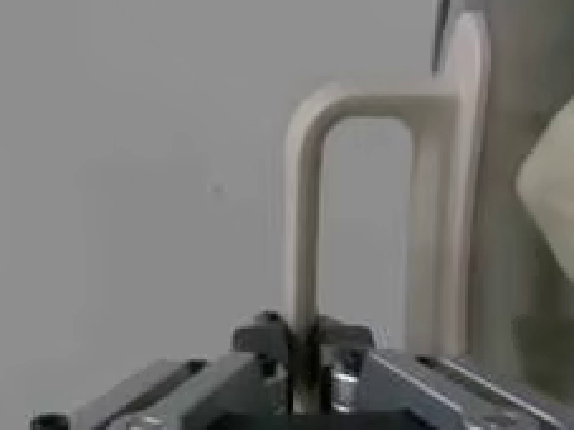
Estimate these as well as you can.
Does the point at (309, 34) sit beyond the 320 millimeters mark from the camera? Return a boolean. true
quick q: the point at (54, 155) under 1000 millimeters from the cam? Return a boolean. true
depth of the point at (355, 49) relative to the point at (567, 13), how much more
A rough figure will do. 220 millimeters
i need the depth for the point at (216, 36)
A rough figure will do. 518 millimeters
From this vantage point, how far off is the point at (223, 34)? A rough figure will do. 517 millimeters
What's the z-distance of the point at (64, 236) from the camera? A rough figure will do. 554 millimeters
How distant is the point at (64, 236) from the point at (54, 155)? A rough figure will do. 55 millimeters
